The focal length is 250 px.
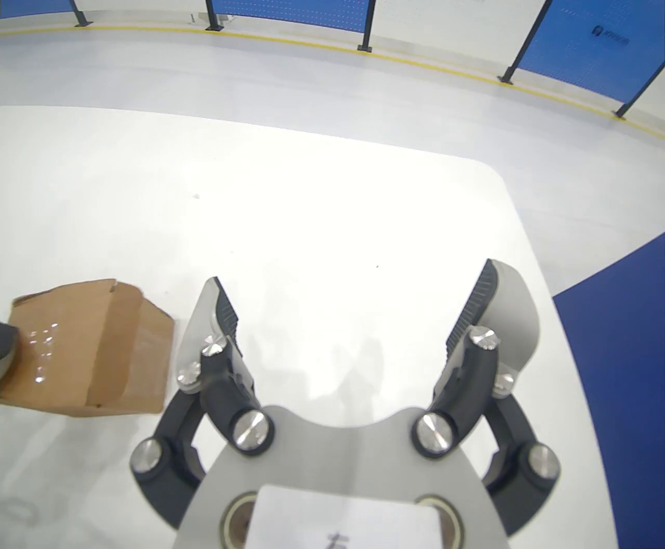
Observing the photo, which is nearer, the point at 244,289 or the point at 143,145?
the point at 244,289

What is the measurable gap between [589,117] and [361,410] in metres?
3.734

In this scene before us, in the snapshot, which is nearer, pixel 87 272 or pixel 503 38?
pixel 87 272

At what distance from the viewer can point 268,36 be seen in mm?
2399

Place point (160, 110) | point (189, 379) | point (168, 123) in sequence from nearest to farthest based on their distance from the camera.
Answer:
point (189, 379) → point (168, 123) → point (160, 110)

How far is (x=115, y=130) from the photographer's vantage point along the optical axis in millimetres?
378

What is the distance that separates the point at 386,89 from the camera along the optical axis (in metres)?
2.085

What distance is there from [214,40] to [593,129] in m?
3.711

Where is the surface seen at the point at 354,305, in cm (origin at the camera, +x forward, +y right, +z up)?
(27.7, 1.5, -4.8)

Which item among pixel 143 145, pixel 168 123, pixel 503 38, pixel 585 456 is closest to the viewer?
pixel 585 456

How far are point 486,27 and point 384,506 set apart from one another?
3.290 metres

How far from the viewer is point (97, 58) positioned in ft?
6.012

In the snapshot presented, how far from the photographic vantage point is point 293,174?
37.6 cm

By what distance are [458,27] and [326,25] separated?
4.051ft

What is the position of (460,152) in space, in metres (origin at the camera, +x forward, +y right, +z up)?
(1.742, 0.831, 0.759)

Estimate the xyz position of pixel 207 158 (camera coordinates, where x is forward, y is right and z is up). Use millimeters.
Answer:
(370, -204, 157)

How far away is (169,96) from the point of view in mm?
1652

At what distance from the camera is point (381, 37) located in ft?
7.786

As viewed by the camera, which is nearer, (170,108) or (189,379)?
(189,379)

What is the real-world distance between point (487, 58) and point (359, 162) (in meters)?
2.998

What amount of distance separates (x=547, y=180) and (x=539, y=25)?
160.5cm

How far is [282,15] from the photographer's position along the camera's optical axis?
2298 mm

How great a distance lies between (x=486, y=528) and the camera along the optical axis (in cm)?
4.4
